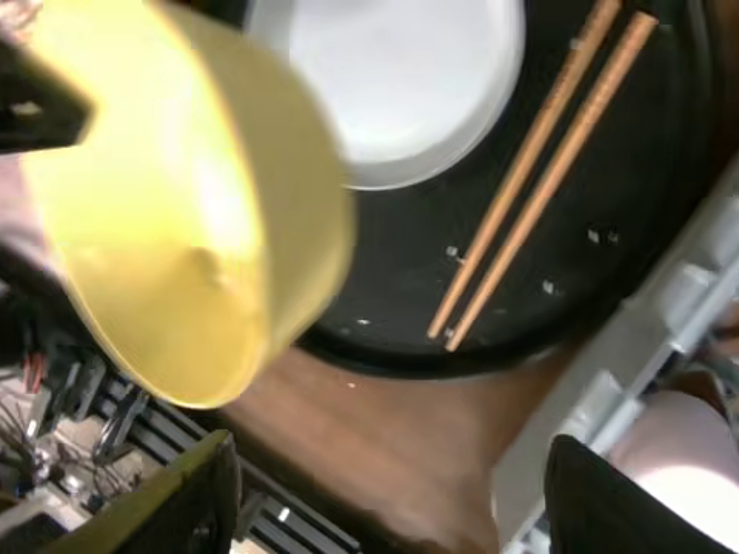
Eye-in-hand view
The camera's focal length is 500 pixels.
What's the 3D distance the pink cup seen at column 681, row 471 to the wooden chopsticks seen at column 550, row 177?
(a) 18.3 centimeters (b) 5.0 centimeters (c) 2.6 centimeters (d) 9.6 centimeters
(a)

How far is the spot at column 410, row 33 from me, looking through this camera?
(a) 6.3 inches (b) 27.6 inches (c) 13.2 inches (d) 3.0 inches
(c)

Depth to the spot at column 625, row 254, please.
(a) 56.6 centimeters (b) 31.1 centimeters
(b)

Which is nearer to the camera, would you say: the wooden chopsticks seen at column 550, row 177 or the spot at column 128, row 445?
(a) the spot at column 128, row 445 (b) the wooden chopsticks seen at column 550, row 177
(b)

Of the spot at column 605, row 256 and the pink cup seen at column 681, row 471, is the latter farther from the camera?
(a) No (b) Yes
(a)

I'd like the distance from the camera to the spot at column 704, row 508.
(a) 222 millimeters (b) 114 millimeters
(a)

